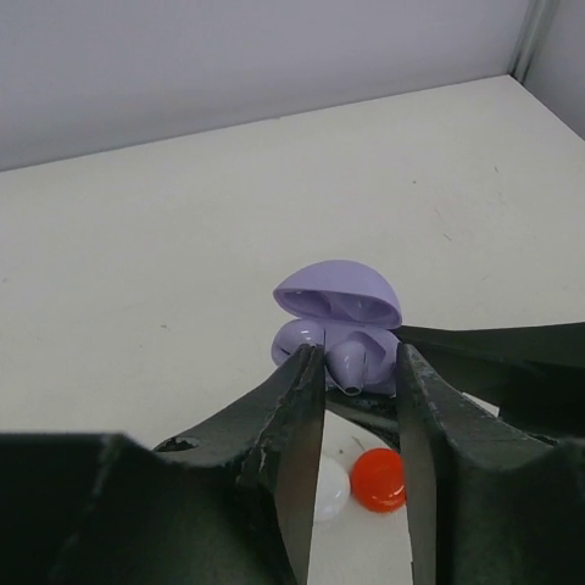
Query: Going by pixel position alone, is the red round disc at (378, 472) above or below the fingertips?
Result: Below.
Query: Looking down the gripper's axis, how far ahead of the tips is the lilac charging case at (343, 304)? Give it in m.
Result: Approx. 0.018 m.
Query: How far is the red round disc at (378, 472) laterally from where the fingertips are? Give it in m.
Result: Right: 0.015 m.
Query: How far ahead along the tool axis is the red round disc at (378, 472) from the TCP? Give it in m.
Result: Approx. 0.052 m.
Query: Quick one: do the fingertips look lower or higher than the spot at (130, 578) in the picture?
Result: Higher.
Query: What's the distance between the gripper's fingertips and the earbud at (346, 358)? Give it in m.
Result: Approx. 0.004 m.
